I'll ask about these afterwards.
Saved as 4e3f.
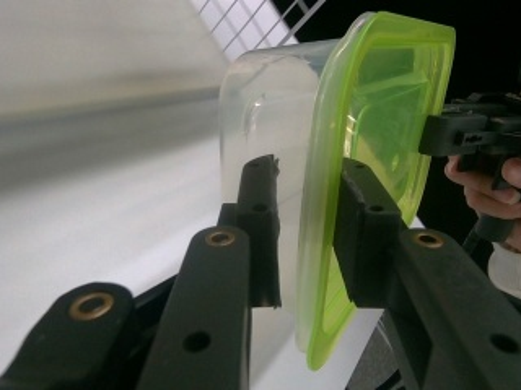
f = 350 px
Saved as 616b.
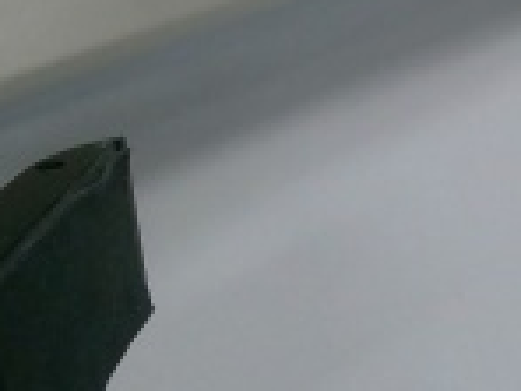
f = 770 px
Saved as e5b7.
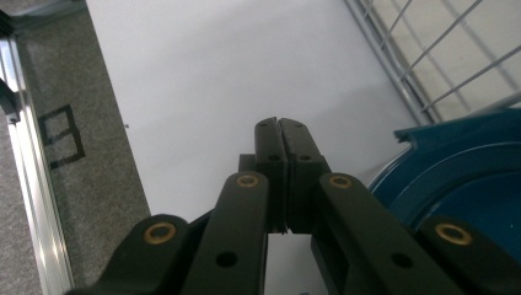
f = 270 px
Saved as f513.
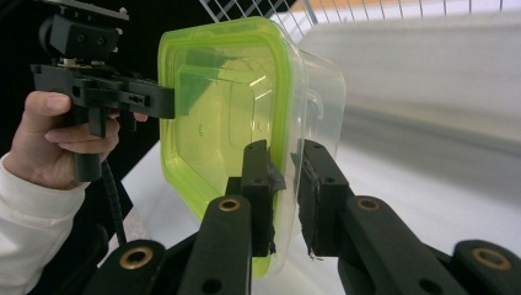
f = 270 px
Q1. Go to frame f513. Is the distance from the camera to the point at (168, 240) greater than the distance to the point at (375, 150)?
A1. yes

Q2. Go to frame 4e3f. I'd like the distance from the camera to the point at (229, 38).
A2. 0.409 m

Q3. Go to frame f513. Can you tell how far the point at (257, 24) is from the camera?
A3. 0.097 m

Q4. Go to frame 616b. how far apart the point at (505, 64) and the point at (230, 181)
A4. 0.120 m

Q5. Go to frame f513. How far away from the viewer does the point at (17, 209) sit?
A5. 0.287 m

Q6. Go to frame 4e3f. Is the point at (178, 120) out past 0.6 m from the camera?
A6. no

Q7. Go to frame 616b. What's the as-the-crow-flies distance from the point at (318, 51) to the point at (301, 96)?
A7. 0.023 m

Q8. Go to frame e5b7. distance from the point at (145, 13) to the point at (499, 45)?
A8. 0.242 m

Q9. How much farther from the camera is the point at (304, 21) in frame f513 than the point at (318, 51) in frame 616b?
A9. 0.211 m

